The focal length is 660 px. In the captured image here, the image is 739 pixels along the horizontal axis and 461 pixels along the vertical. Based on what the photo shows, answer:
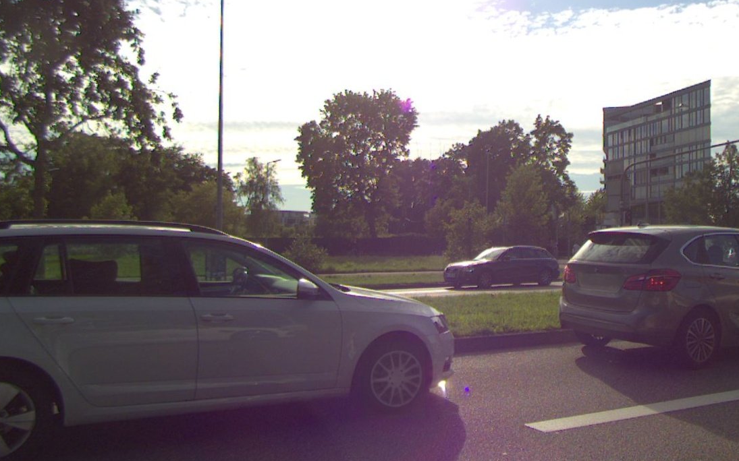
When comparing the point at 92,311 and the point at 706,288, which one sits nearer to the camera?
the point at 92,311

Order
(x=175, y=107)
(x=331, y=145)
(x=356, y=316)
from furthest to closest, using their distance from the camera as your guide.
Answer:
(x=331, y=145) → (x=175, y=107) → (x=356, y=316)

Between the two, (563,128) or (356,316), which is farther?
(563,128)

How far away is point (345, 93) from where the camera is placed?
7981cm

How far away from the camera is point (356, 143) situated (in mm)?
77642

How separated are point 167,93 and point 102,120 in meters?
3.16

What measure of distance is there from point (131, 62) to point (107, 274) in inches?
629

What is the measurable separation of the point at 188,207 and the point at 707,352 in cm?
7888

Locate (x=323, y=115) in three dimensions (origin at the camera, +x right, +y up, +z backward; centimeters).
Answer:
(-529, 1320, -8039)

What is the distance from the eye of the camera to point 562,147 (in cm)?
7523

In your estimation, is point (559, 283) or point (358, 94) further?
point (358, 94)

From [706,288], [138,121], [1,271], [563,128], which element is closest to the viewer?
[1,271]

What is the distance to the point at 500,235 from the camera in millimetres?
39293

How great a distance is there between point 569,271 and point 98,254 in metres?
5.32

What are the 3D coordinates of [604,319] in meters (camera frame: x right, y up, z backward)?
(2.63, -0.96, -7.20)

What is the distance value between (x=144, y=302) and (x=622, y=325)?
4.91 metres

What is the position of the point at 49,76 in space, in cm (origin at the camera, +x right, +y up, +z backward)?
(-970, 454, -2148)

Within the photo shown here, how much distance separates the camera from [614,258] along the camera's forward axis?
7.18m

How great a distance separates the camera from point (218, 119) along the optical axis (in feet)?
73.8

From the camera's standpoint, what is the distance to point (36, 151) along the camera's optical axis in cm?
2025

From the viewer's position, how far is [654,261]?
686cm

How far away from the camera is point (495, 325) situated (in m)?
8.63

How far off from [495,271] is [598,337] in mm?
14381
